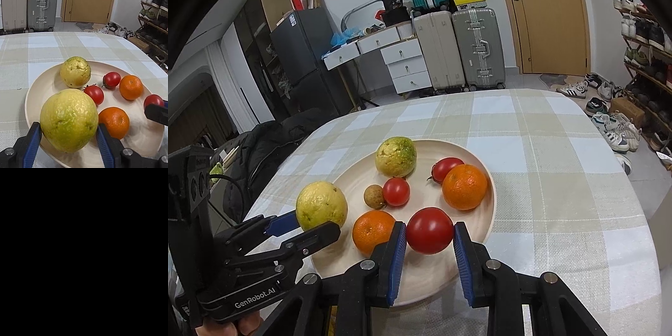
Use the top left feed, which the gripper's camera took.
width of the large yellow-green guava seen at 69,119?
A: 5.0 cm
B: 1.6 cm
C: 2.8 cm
A: 5.0 cm
